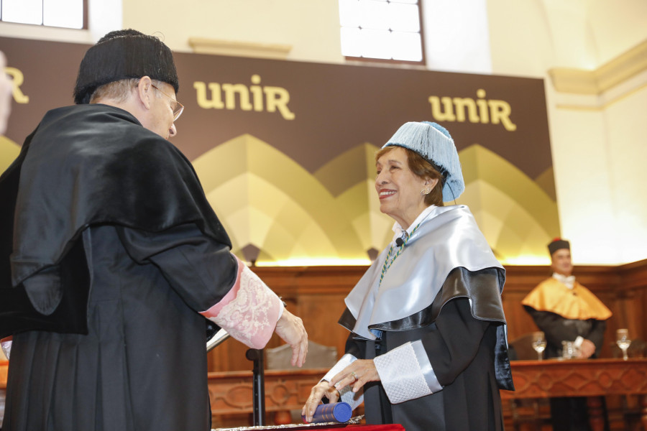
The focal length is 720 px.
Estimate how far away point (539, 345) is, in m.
6.148
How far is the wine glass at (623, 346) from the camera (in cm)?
637.5
